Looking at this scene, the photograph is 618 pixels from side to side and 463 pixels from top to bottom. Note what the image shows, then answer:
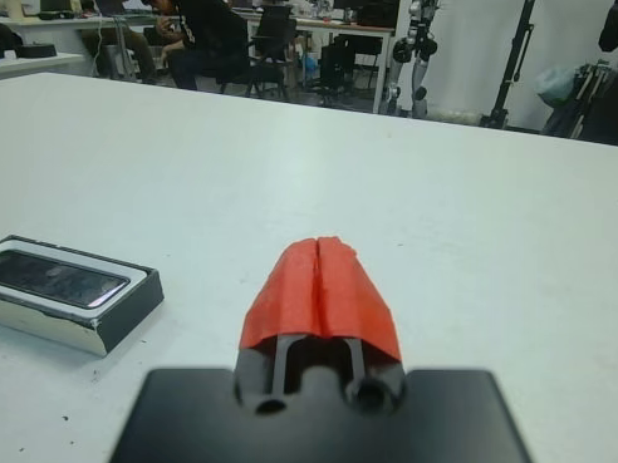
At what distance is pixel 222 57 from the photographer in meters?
2.341

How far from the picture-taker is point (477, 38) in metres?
2.838

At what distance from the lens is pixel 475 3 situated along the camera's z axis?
109.41 inches

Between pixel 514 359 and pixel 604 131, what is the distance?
65.34 inches

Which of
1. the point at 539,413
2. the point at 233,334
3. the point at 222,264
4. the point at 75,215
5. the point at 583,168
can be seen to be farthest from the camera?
the point at 583,168

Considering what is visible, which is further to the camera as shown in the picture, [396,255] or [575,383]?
[396,255]

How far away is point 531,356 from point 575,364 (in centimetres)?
2.2

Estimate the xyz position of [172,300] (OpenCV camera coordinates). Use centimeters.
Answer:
(-8.0, 4.0, 21.7)

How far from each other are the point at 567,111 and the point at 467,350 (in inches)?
99.29

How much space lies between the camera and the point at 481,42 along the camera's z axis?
283.5cm

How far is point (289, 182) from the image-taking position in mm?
392

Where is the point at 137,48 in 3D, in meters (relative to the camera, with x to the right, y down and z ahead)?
(-1.312, -1.390, 3.095)

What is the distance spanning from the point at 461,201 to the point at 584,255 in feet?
0.382

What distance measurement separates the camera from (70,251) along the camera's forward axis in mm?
219

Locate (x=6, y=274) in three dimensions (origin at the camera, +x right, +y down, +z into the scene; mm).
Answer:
(-160, 23, 198)

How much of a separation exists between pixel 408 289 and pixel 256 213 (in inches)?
5.83

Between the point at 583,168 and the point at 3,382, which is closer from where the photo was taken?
the point at 3,382

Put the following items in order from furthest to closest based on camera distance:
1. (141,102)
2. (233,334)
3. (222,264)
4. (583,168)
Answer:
(141,102) > (583,168) > (222,264) > (233,334)

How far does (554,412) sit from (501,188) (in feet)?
0.960

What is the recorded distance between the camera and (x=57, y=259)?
212mm

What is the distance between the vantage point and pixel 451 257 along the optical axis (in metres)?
0.273

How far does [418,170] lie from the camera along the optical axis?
444mm

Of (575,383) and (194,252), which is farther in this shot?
(194,252)
